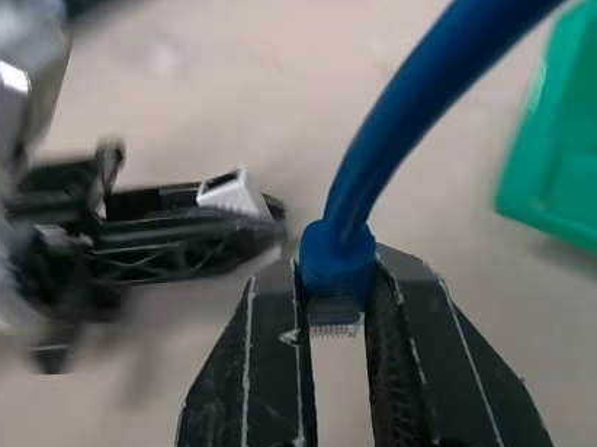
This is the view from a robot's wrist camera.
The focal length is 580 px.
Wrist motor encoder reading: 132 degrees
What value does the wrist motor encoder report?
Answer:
The wrist motor encoder reports 132 degrees.
Looking at this photo, is the surface at (343, 206) farther from the camera than the surface at (26, 305)?
Answer:
Nope.
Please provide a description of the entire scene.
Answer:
A dark gripper in the foreground holds the end of a blue cable, which has a row of fine metallic contacts at its tip. To the left, a second, blurred robotic gripper holds a small white object with a dark opening. A green object is partly visible at the right edge, and the background is a pale, out-of-focus surface.
Looking at this photo, what's the depth of the surface at (469, 44)? Round it. Answer in a sentence.
Answer:
By my estimate, the surface at (469, 44) is 2 inches from the camera.
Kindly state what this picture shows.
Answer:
The picture shows a black gripper grasping the end of a blue cable while another robotic gripper holds a small white piece with an opening, above a pale surface.
At what distance from the camera does the point located at (225, 190) appear? Round it. Answer in a sentence.
Answer:
From the lens, the point located at (225, 190) is about 9 inches away.
